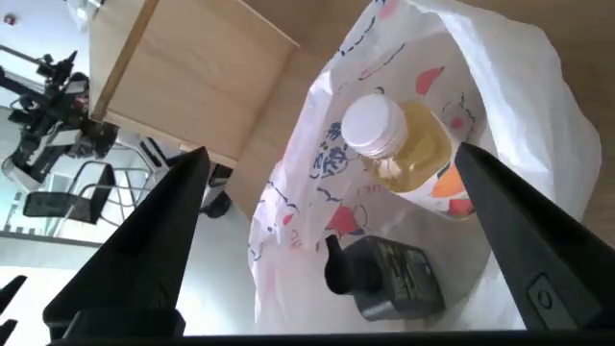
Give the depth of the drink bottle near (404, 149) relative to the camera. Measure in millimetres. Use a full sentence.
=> The distance from the camera to the drink bottle near (404, 149) is 209 millimetres.
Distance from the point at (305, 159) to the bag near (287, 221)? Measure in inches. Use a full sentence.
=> The bag near (287, 221) and the point at (305, 159) sit about 2.4 inches from each other.
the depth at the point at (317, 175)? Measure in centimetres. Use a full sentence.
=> The point at (317, 175) has a depth from the camera of 32.4 centimetres.
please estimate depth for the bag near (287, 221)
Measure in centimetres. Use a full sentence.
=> The range from the camera to the bag near (287, 221) is 27.3 centimetres.
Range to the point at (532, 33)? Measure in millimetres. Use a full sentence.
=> The point at (532, 33) appears at a camera distance of 184 millimetres.
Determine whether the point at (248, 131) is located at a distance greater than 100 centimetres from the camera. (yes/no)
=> No.
